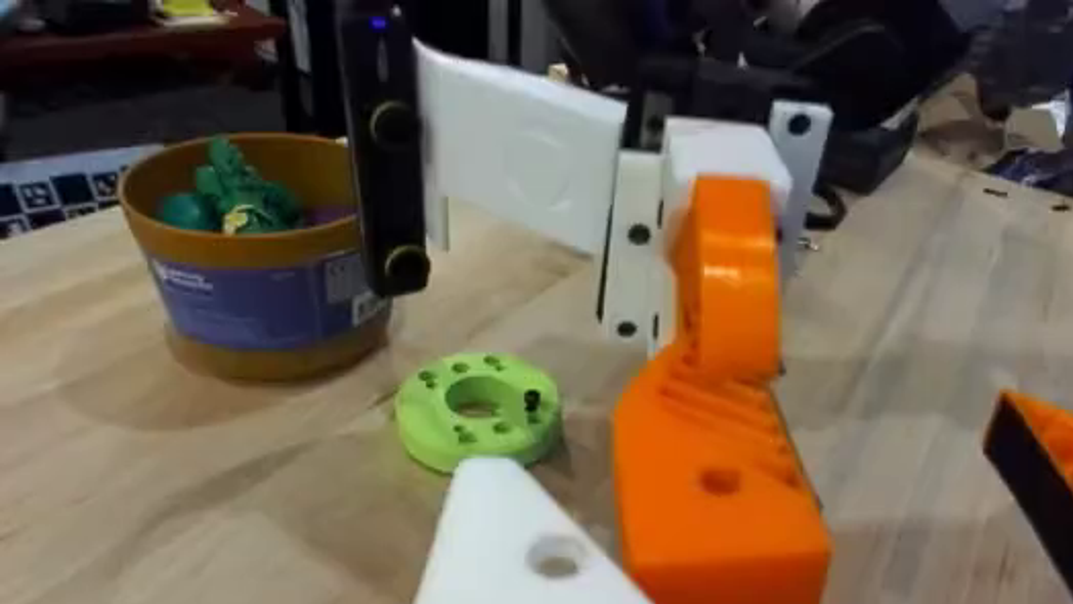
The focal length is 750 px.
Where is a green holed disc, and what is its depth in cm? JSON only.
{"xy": [480, 398], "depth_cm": 42.4}
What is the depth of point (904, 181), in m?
0.834
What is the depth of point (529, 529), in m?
0.136
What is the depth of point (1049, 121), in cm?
112.6
